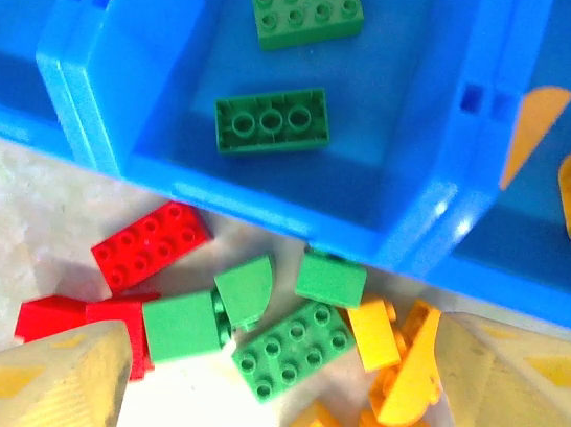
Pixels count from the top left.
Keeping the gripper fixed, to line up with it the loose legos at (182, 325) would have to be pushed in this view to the right.
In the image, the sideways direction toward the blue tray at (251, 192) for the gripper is left.
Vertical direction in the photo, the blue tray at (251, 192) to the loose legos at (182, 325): down.
